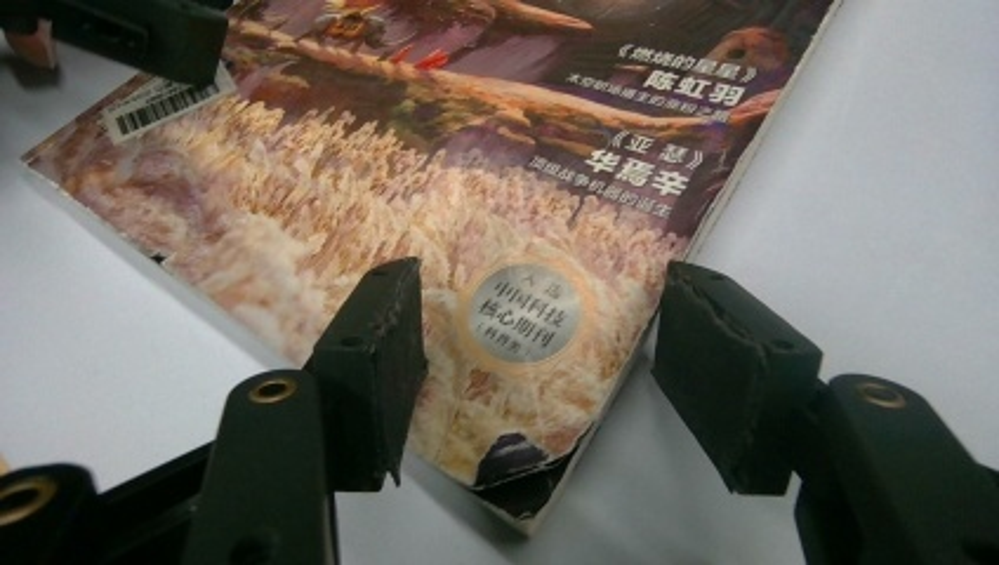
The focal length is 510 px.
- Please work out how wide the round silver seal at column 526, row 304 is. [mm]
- 21 mm
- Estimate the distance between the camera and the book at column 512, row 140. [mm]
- 126 mm
